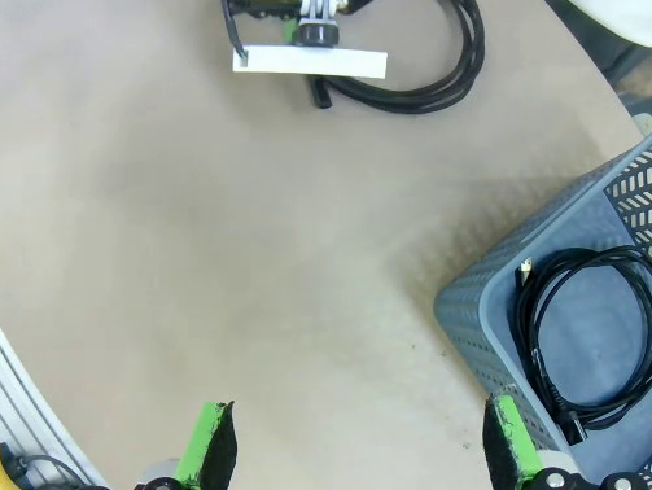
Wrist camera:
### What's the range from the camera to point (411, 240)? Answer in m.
Roughly 0.364 m.

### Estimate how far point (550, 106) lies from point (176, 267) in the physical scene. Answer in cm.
Roughly 35.2 cm.

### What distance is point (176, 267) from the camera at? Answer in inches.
Roughly 13.8 in.

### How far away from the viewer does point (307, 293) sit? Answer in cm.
Roughly 35.5 cm.

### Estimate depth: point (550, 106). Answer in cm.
Roughly 38.5 cm.

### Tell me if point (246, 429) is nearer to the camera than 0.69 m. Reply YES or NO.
YES.

